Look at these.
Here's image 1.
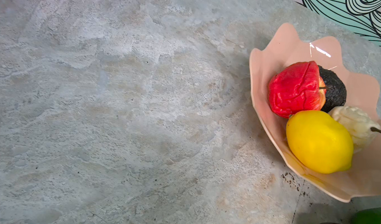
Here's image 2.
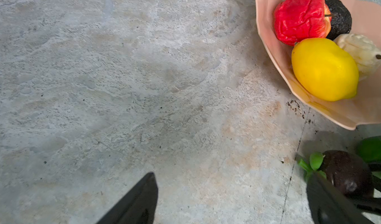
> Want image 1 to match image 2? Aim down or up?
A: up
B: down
B: down
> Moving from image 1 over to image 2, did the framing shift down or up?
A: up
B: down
B: down
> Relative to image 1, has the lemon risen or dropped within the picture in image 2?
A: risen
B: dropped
A: risen
